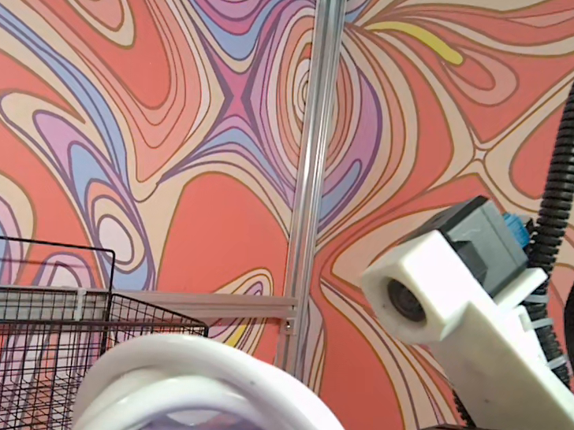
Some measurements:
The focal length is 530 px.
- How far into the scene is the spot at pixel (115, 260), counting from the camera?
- 23.0 inches
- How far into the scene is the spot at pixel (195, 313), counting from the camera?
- 28.6 inches
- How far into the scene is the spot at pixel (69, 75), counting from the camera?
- 23.1 inches
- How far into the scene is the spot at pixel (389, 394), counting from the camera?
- 32.4 inches
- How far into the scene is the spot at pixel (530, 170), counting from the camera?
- 30.5 inches
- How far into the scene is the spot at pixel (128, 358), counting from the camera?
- 4.2 inches
